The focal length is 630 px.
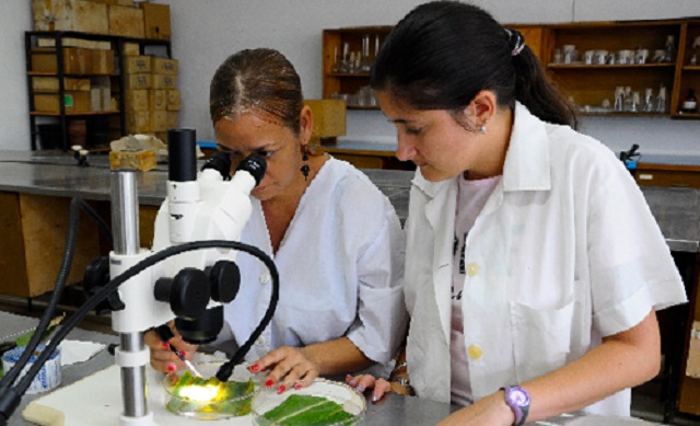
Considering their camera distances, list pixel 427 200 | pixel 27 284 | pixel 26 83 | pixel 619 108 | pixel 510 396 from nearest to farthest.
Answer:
pixel 510 396 < pixel 427 200 < pixel 27 284 < pixel 619 108 < pixel 26 83

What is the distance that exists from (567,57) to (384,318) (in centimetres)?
429

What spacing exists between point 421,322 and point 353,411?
0.29 m

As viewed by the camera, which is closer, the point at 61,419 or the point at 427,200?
the point at 61,419

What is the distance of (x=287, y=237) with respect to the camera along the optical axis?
54.8 inches

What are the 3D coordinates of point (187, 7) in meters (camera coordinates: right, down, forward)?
(-1.72, -2.18, 6.74)

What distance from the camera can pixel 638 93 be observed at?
4922 millimetres

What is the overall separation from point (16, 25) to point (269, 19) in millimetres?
2290

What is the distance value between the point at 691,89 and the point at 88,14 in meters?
5.03

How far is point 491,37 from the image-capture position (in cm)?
107

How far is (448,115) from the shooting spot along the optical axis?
1050 mm

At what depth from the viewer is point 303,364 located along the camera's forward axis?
45.1 inches

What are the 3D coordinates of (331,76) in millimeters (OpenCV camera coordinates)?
(-165, -1253, 5820)

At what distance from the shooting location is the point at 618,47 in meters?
5.01

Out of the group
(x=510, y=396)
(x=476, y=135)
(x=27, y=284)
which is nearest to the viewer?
(x=510, y=396)

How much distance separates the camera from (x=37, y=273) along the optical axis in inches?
135

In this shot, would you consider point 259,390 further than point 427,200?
No

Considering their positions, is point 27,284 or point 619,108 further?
point 619,108

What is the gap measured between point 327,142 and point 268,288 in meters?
4.45

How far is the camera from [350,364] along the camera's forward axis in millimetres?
1307

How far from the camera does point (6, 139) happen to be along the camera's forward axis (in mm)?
5703

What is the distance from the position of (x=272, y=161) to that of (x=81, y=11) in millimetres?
5043

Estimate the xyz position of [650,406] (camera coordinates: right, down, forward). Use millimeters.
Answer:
(1252, 807, 2648)
